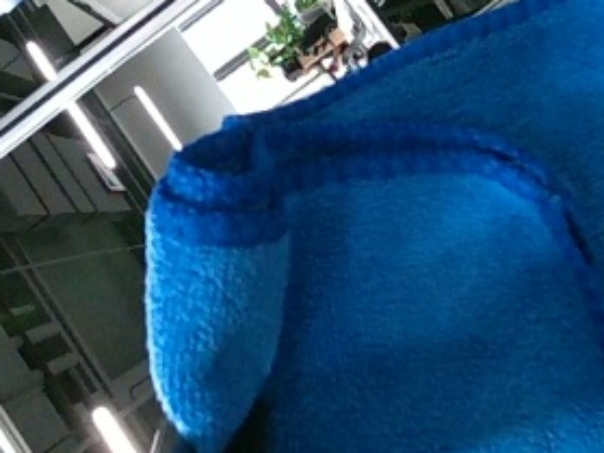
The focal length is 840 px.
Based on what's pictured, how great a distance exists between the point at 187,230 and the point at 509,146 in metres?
0.058

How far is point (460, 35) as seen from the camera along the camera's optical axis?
155 millimetres

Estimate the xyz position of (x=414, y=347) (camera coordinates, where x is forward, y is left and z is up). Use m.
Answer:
(0.147, -0.019, -0.020)

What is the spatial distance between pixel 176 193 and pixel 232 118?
0.019 m

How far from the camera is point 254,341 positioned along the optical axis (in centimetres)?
13.7

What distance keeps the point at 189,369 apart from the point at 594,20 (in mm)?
98

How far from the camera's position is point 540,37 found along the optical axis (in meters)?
0.156

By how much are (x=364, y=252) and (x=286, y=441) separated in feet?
0.112

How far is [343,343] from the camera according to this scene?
147 millimetres

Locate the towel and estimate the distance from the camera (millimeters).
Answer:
(592, 263), 150 millimeters

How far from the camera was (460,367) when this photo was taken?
14.7 cm

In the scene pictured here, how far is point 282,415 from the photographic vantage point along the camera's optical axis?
14.6 cm

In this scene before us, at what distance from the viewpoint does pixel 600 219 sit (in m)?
0.152

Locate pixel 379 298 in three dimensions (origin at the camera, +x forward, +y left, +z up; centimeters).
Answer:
(14.7, -1.3, -1.2)

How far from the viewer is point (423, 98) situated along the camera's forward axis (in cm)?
15.0
